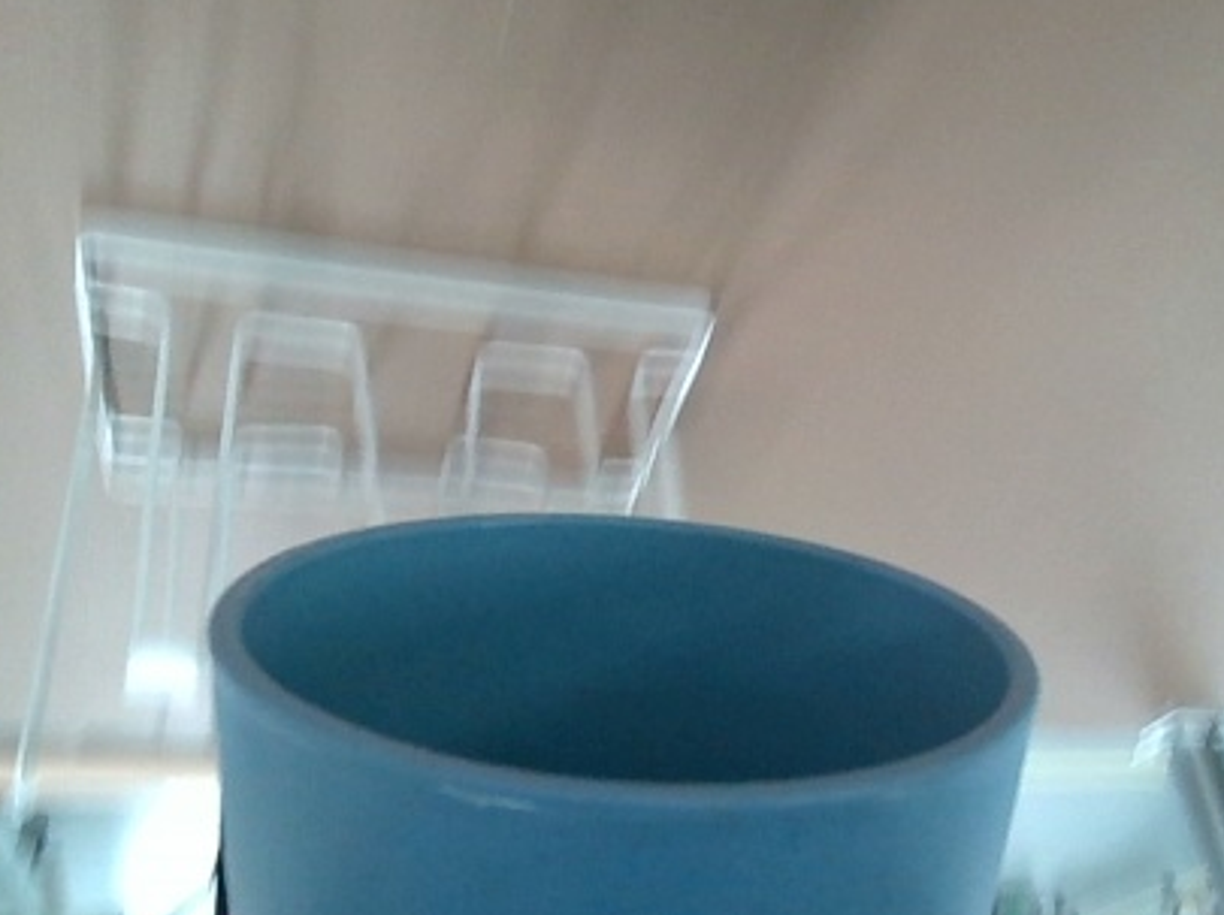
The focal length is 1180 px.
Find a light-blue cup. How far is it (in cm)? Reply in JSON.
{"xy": [615, 813], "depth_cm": 8.2}
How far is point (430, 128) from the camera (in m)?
0.371
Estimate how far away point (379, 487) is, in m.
0.528
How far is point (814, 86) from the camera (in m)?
0.377
